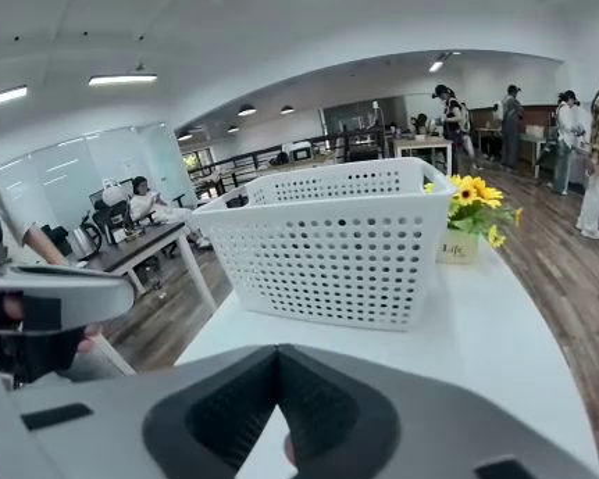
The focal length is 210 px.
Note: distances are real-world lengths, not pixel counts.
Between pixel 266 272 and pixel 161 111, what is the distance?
5.867m

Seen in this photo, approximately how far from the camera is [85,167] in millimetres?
2647

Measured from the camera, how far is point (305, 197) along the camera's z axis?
47.6 centimetres

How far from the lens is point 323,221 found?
0.753ft

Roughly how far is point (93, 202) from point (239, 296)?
3636mm

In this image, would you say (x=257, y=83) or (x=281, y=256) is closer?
(x=281, y=256)

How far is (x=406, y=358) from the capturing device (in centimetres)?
24.9

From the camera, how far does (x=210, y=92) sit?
366.9 cm

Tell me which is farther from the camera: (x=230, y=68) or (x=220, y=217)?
(x=230, y=68)

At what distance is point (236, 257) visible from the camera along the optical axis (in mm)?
308

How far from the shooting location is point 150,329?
1.399 m

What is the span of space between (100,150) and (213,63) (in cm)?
287.9

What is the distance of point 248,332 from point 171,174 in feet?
17.952

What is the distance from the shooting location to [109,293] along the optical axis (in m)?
0.101

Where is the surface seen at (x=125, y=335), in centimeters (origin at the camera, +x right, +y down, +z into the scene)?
(-147.0, 83.4, 134.7)

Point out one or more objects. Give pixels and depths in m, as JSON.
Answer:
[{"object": "basket", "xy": [338, 250], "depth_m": 0.244}]

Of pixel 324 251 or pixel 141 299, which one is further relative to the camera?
pixel 141 299

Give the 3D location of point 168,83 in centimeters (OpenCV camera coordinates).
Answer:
(-295.9, -370.3, 368.4)
